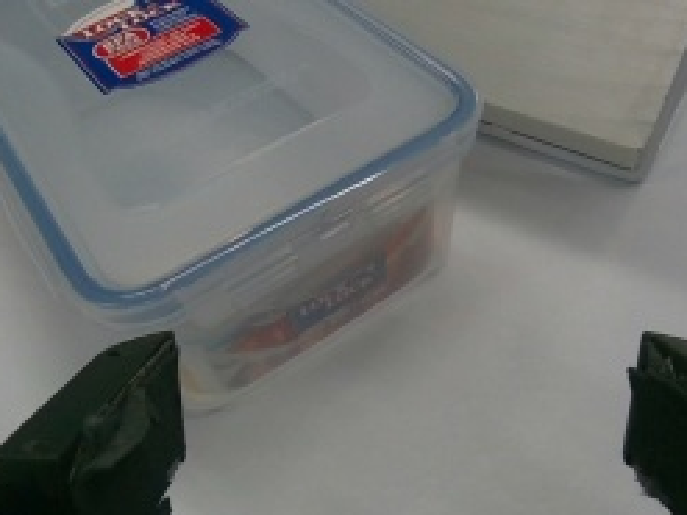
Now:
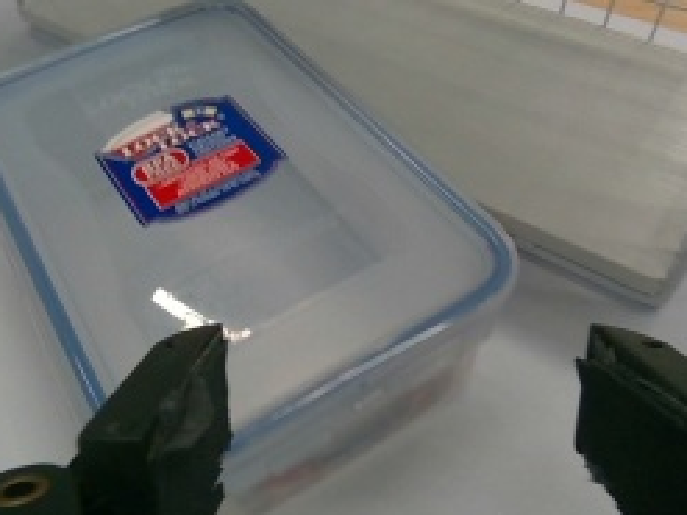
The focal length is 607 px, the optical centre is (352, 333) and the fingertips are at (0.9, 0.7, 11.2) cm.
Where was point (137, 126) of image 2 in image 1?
[98, 11]
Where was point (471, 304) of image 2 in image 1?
[436, 136]
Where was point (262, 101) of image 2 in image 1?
out of view
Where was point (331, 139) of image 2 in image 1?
[291, 7]
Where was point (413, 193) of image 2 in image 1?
[374, 48]
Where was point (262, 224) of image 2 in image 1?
[221, 85]
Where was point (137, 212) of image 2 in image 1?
[98, 83]
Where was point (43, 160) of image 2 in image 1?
[5, 47]
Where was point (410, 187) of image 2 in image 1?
[372, 43]
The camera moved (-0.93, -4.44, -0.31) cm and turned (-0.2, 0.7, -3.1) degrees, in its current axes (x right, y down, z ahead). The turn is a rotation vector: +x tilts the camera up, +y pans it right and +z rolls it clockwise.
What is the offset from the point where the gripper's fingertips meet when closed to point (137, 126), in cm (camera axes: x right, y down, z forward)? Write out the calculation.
In image 1: (98, 11)
Lens distortion: small
With the camera's turn undone = (98, 11) rotated by (0.2, -0.7, 3.1) degrees = (107, -7)
Shift in y = -7 - 126 = -133 px
Pixels from centre = -7 - 333 = -340 px
Depth = (focal length * move down - pixels from centre * move ahead) / shift = (607 * (-4.44) - (-340) * (-0.31)) / (-133) = (-2695.08 - 105.4) / (-133) = -2800.48 / (-133) = 21.1 cm
Right of the camera = (x - centre x) * depth / focal length = (137 - 352) * 21.1 / 607 = -7.5 cm
Down from the camera = (y - centre y) * depth / focal length = (126 - 333) * 21.1 / 607 = -7.2 cm
Offset = (right, down, depth) - fingertips = (-7.5, -7.2, 21.1) - (0.9, 0.7, 11.2) = (-8.4, -7.9, 9.9) cm
Between the fingers? no
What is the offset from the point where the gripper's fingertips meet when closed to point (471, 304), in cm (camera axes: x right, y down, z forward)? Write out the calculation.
In image 1: (436, 136)
Lens distortion: small
With the camera's turn undone = (436, 136) rotated by (0.2, -0.7, 3.1) degrees = (439, 139)
Shift in y = 139 - 304 = -165 px
Pixels from centre = 139 - 333 = -194 px
Depth = (focal length * move down - pixels from centre * move ahead) / shift = (607 * (-4.44) - (-194) * (-0.31)) / (-165) = (-2695.08 - 60.14) / (-165) = -2755.22 / (-165) = 16.7 cm
Right of the camera = (x - centre x) * depth / focal length = (471 - 352) * 16.7 / 607 = 3.3 cm
Down from the camera = (y - centre y) * depth / focal length = (304 - 333) * 16.7 / 607 = -0.8 cm
Offset = (right, down, depth) - fingertips = (3.3, -0.8, 16.7) - (0.9, 0.7, 11.2) = (2.4, -1.5, 5.5) cm
Between the fingers? no
